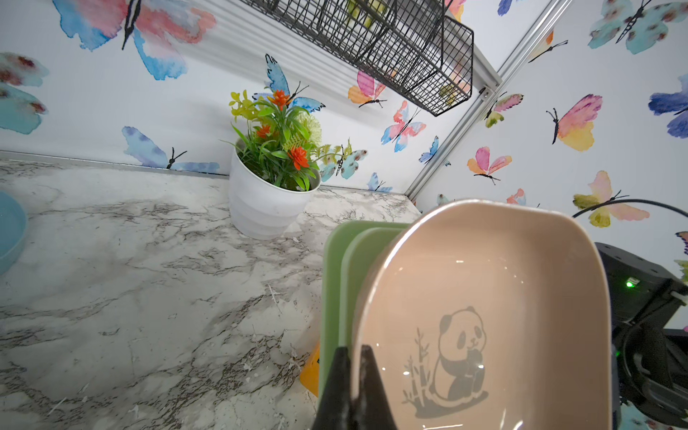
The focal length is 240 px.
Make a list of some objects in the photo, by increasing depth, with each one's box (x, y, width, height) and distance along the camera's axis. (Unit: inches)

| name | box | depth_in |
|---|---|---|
| artificial flower plant | [229, 90, 93, 101] | 11.4 |
| orange object | [289, 147, 20, 23] | 11.8 |
| white flower pot | [228, 146, 93, 94] | 12.9 |

